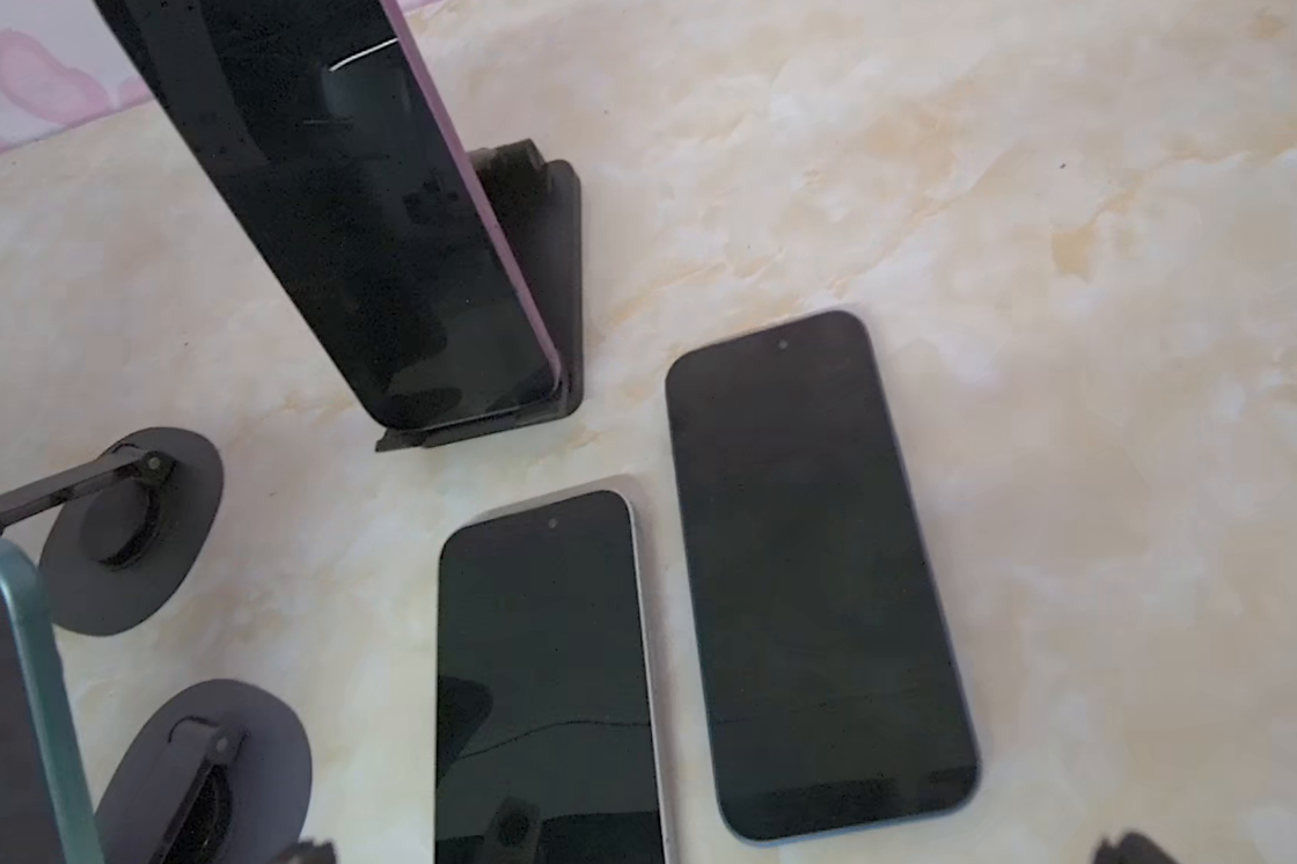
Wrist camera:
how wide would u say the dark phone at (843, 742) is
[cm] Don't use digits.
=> seven centimetres
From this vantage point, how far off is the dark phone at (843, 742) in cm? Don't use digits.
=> twenty-one centimetres
